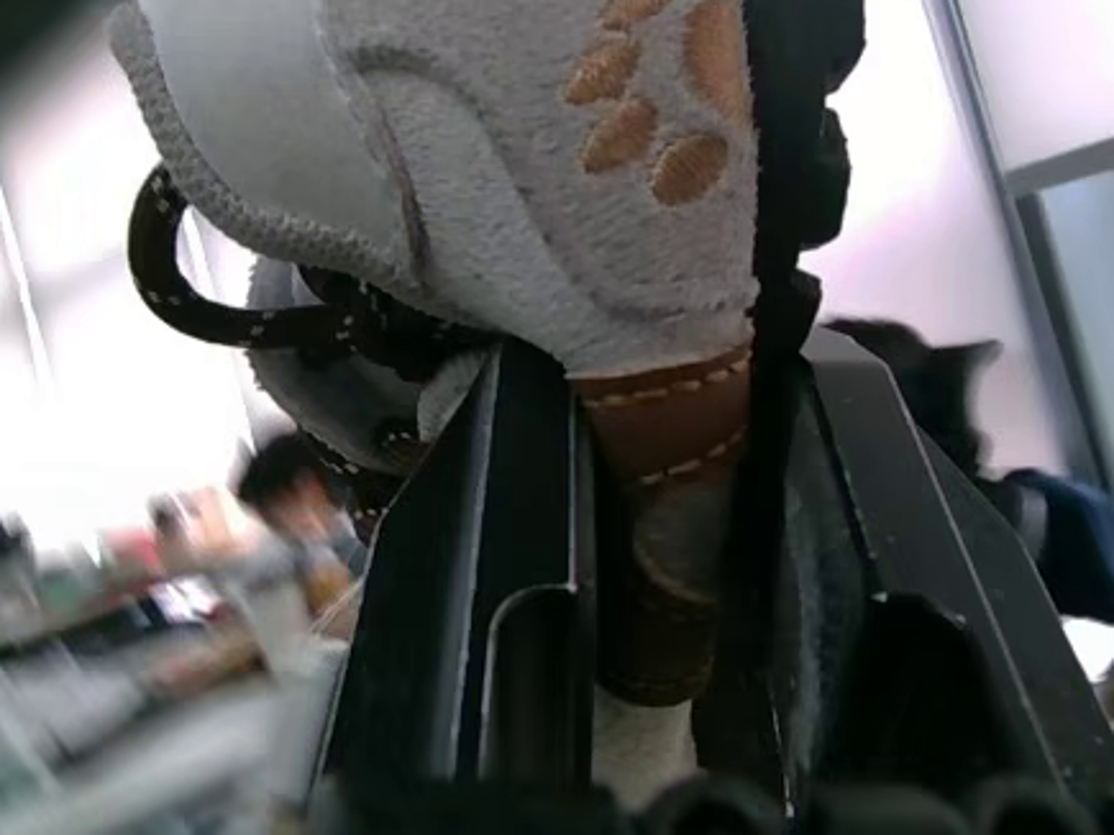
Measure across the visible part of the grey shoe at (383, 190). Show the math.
True span ≈ 5.7 cm
Opposite edges: (151, 127), (812, 309)
Span in pixels = sqrt((812 - 151)^2 + (309 - 127)^2) = 686 px
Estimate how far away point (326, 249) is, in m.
0.082
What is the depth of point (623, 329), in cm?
7.5
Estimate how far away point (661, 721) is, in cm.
8.8
